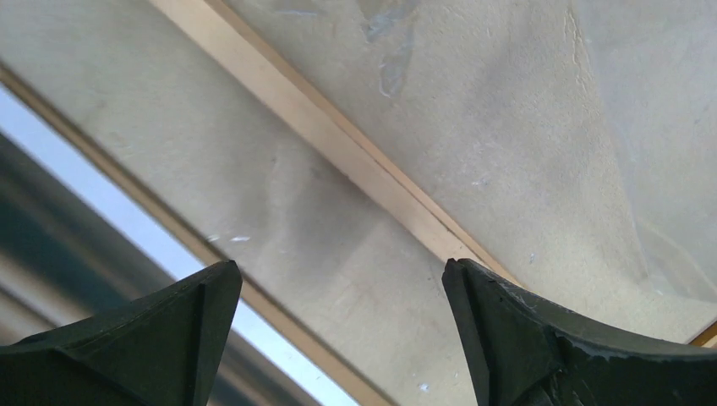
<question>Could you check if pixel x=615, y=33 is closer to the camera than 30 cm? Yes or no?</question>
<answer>yes</answer>
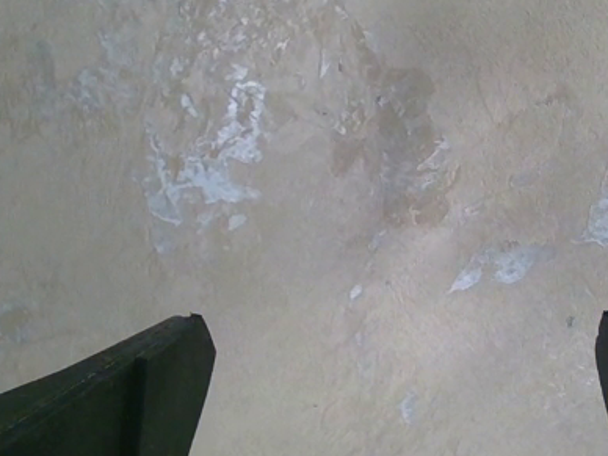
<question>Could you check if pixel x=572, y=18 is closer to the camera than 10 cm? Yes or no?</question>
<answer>no</answer>
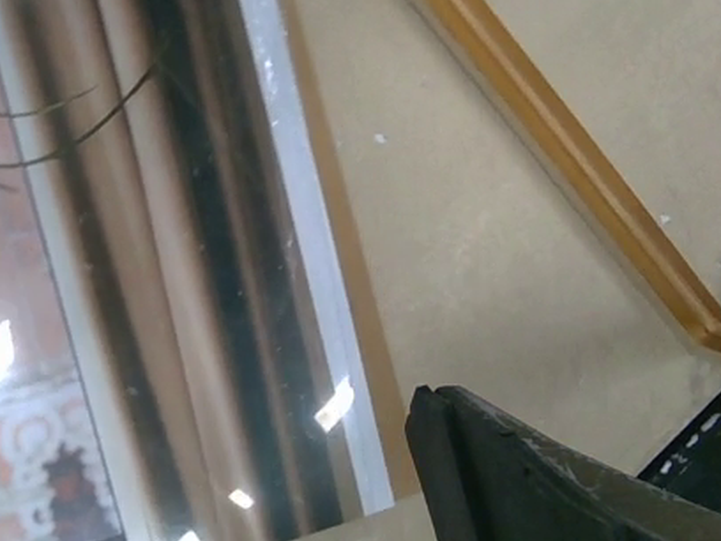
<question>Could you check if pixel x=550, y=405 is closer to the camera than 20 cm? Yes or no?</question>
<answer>no</answer>
